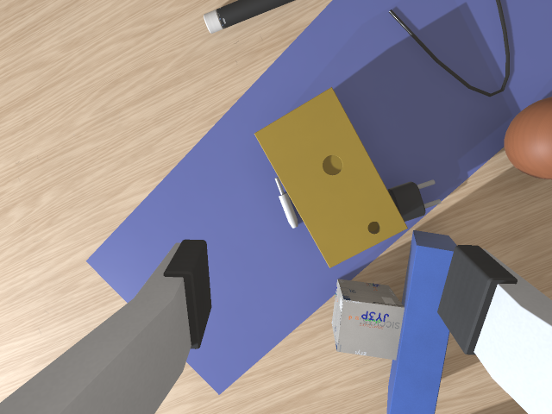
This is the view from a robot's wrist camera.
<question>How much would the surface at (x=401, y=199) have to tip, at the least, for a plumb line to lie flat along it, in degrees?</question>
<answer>88</answer>
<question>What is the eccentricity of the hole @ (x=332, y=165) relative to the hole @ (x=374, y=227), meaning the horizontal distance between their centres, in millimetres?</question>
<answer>60</answer>
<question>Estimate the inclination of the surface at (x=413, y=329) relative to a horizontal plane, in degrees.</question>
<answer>16</answer>
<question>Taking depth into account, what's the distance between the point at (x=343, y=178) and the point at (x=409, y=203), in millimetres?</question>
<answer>77</answer>
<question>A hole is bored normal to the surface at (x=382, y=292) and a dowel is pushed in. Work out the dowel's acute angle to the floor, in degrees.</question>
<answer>0</answer>
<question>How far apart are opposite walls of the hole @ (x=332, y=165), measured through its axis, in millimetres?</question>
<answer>16</answer>
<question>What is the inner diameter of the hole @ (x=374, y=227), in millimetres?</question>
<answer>10</answer>
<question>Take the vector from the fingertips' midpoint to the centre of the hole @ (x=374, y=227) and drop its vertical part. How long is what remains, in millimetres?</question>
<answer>49</answer>
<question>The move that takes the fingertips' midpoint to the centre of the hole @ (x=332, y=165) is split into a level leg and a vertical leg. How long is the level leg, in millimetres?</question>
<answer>40</answer>
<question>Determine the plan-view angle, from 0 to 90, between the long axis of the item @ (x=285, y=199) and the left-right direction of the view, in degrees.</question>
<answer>69</answer>
